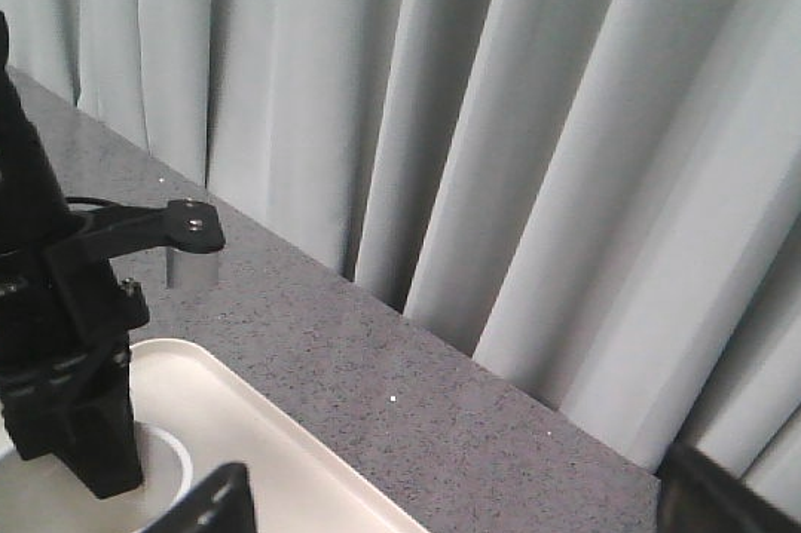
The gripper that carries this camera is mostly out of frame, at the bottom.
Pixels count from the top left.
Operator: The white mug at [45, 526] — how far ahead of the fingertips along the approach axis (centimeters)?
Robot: 20.8 cm
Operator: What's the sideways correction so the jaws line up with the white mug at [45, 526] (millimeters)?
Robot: left 208 mm
